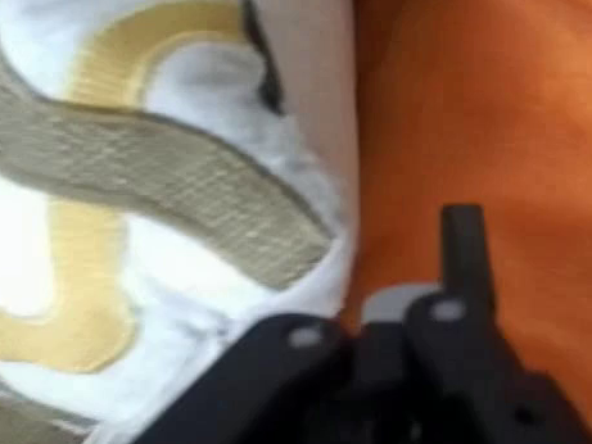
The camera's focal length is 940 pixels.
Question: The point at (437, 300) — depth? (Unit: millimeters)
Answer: 127 millimeters.

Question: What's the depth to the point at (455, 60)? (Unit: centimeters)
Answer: 39.0 centimeters.

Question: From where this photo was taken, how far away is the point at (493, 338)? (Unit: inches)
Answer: 4.7 inches.

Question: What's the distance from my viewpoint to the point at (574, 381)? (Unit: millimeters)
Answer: 336 millimeters.

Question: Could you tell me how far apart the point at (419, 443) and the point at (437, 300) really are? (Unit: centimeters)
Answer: 1.9 centimeters.

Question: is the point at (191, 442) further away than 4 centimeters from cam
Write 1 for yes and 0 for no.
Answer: 1

